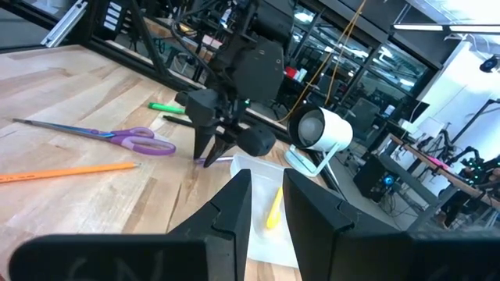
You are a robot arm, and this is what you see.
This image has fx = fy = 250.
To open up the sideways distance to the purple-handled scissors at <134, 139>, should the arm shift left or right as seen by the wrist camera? right
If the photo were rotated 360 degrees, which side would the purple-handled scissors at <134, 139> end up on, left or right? left
